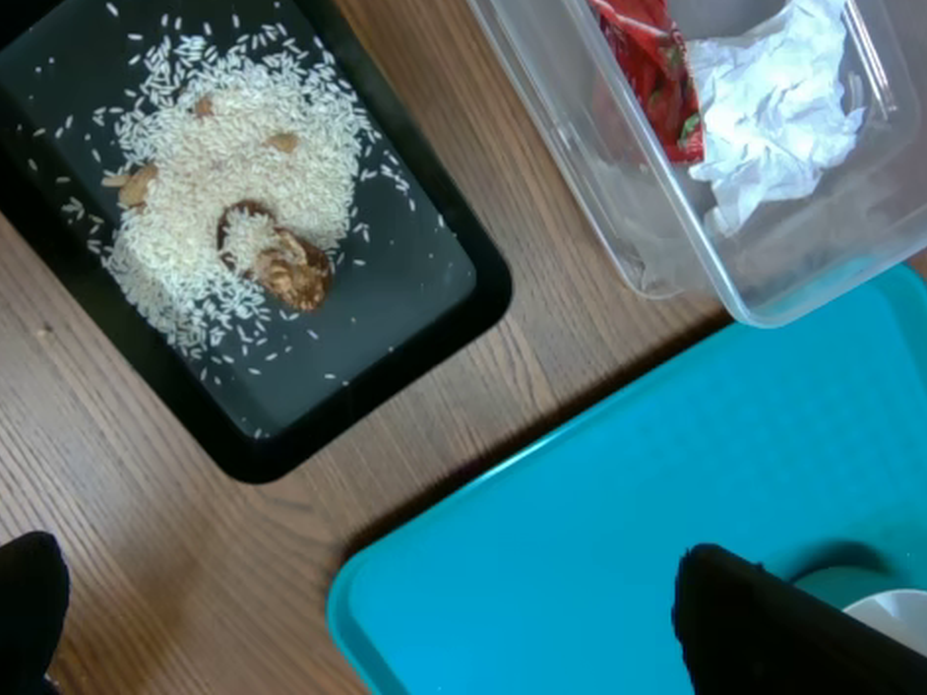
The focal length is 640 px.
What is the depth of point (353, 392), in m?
0.374
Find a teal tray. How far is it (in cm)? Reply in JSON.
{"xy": [794, 447], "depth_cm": 40.6}
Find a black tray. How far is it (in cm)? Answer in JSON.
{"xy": [418, 302], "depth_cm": 36.6}
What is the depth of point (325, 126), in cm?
33.9
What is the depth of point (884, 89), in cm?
34.7
